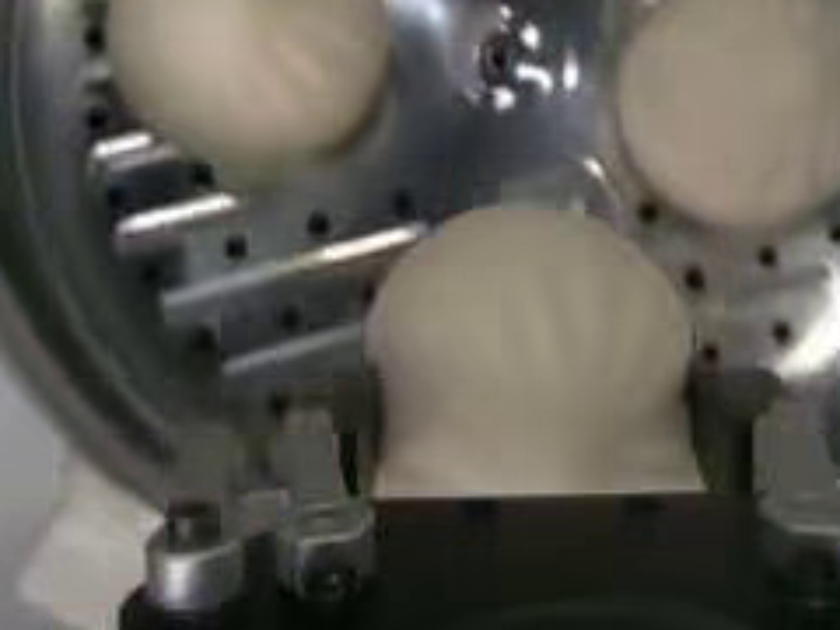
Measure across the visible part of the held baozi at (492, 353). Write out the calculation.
Real size ≈ 6.4 cm
Edge pixels: (377, 360), (692, 342)
Size in pixels = sqrt((692 - 377)^2 + (360 - 342)^2) = 316 px
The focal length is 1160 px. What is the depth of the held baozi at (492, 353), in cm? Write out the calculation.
Distance = focal length * real size / size in pixels = 1160 * 6.4 / 316 = 23.5 cm
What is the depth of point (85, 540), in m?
0.268
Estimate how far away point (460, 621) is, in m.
0.143
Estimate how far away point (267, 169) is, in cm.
31.6
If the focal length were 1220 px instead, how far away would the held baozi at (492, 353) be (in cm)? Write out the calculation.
Distance = focal length * real size / size in pixels = 1220 * 6.4 / 316 = 24.7 cm
